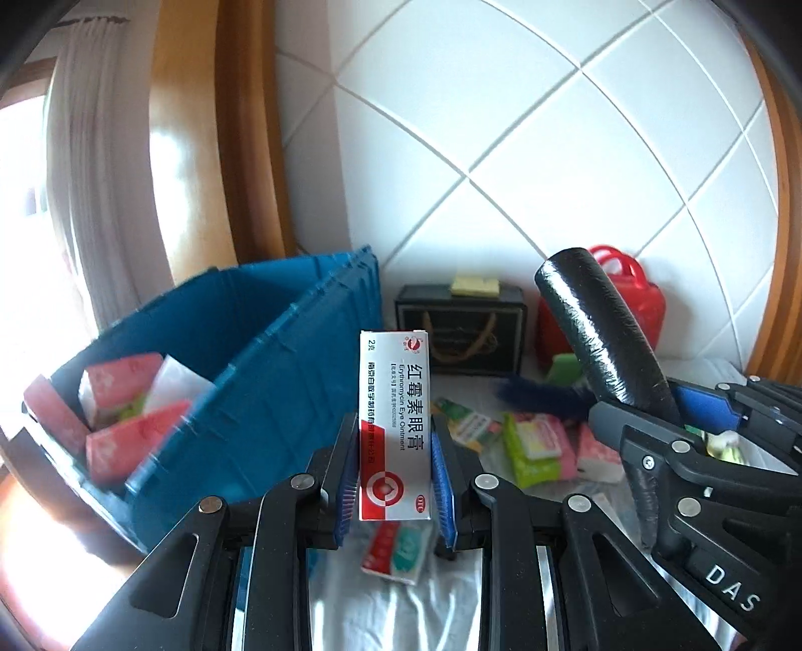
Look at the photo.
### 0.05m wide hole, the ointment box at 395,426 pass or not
yep

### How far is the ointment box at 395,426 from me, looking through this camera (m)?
about 0.105m

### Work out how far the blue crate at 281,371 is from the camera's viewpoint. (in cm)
about 24.4cm

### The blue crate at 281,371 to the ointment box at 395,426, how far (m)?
about 0.168m

